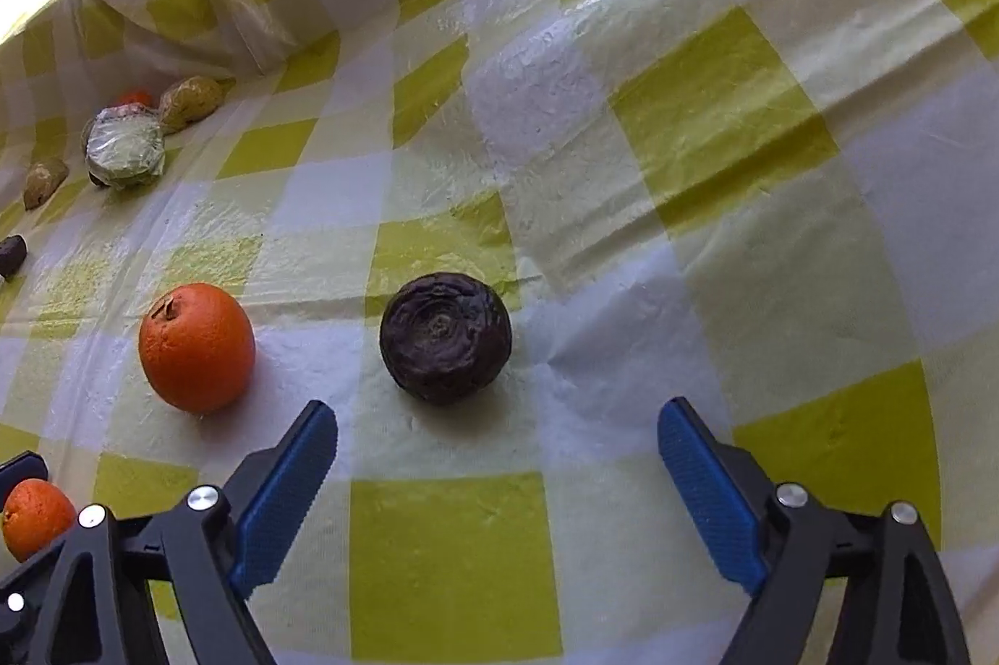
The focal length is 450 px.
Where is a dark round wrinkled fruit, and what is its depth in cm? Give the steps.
Pixel: (446, 331)
Endpoints: (386, 365), (503, 306)
Apparent span = √((503 − 386)² + (365 − 306)²) = 131 px
Actual span ≈ 3.9 cm
Depth = focal length × actual span / apparent span = 450 × 3.9 / 131 = 13.4 cm
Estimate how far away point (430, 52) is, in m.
0.233
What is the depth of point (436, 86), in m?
0.215
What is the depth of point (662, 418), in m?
0.108
